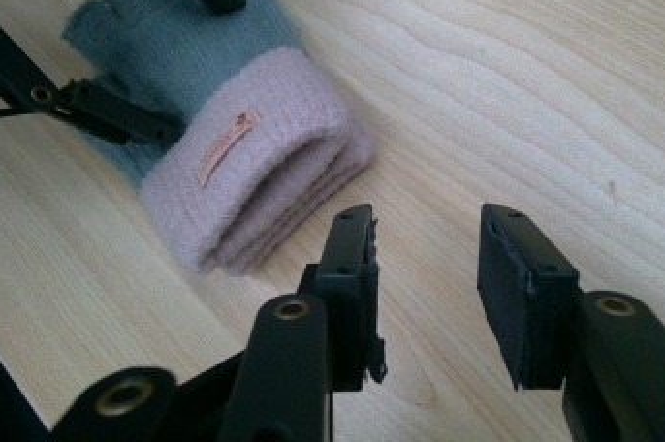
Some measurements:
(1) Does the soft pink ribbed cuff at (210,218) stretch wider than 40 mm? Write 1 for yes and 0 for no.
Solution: 1
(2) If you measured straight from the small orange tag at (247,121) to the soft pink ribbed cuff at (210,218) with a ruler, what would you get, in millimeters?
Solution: About 36 mm, straight-line.
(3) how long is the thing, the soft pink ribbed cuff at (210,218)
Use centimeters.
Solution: Looks like 8 cm.
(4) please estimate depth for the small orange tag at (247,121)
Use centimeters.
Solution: It's roughly 15 cm from the lens.
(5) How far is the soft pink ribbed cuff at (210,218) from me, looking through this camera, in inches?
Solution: That's 6 in.
